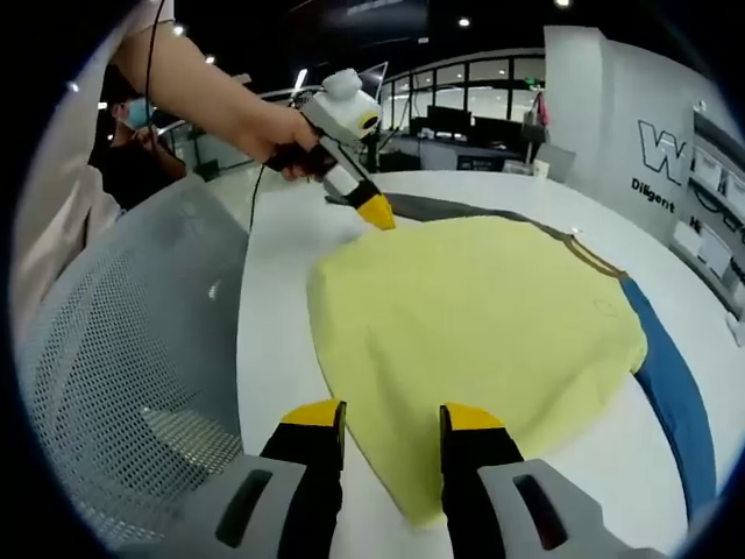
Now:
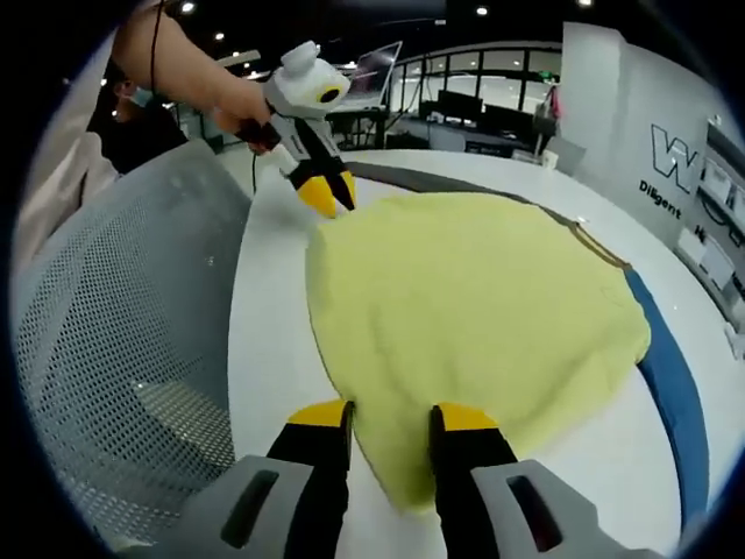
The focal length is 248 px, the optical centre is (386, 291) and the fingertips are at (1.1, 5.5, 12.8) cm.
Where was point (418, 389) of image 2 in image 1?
[420, 406]
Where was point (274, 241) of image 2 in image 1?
[275, 272]
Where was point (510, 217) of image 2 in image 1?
[505, 235]
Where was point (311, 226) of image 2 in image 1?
[311, 257]
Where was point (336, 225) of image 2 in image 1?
[335, 257]
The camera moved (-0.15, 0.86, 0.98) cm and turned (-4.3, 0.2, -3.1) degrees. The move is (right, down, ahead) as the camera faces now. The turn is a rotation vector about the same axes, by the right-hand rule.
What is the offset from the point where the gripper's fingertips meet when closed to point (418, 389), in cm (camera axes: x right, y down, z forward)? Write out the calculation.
Match in image 1: (420, 406)
Lens distortion: small
Corrected for the turn = (420, 406) rotated by (4.3, -0.2, 3.1) degrees = (412, 386)
Disparity in x = 412 - 418 = -6 px, too small to triangulate
Estimated depth ≈ 12.9 cm
Right of the camera ≈ 1.8 cm
Down from the camera ≈ 5.4 cm
Offset = (right, down, depth) - fingertips = (1.8, 5.4, 12.9) - (1.1, 5.5, 12.8) = (0.7, -0.1, 0.1) cm
Between the fingers? yes
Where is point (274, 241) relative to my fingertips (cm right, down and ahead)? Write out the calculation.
Match in image 1: (275, 272)
Lens distortion: small
Corrected for the turn = (275, 272) rotated by (4.3, -0.2, 3.1) degrees = (275, 247)
Disparity in y = 247 - 241 = 6 px, too small to triangulate
Estimated depth ≈ 24.1 cm
Right of the camera ≈ -12.0 cm
Down from the camera ≈ -5.3 cm
Offset = (right, down, depth) - fingertips = (-12.0, -5.3, 24.1) - (1.1, 5.5, 12.8) = (-13.1, -10.8, 11.3) cm
Between the fingers? no
